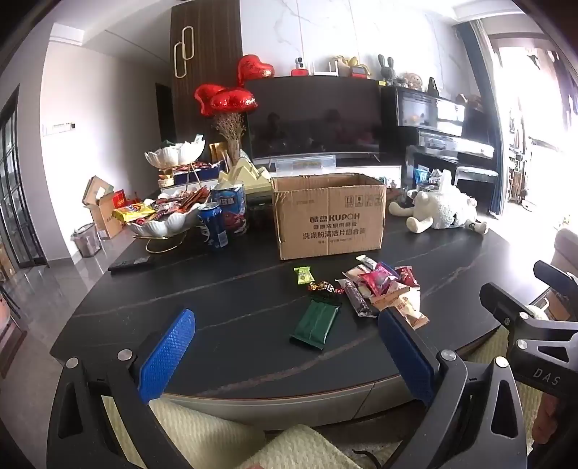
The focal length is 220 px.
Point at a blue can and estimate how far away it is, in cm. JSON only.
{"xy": [209, 214], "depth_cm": 49.0}
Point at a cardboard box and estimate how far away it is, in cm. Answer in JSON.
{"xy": [326, 214], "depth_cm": 42.7}
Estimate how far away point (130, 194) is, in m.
2.432
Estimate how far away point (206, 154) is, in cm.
171.5
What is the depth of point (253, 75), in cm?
138.4
